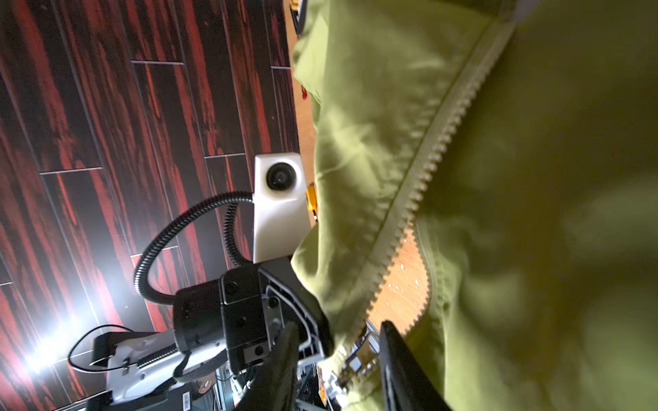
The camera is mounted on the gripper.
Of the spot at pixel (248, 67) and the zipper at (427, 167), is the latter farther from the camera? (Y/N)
N
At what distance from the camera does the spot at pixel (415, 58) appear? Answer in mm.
Approximately 84 mm
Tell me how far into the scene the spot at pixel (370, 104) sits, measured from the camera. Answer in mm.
Approximately 90 mm
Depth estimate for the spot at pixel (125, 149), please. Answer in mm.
Approximately 585 mm
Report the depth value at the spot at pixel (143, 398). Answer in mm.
Approximately 342 mm
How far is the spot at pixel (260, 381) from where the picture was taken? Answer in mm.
Approximately 66 mm
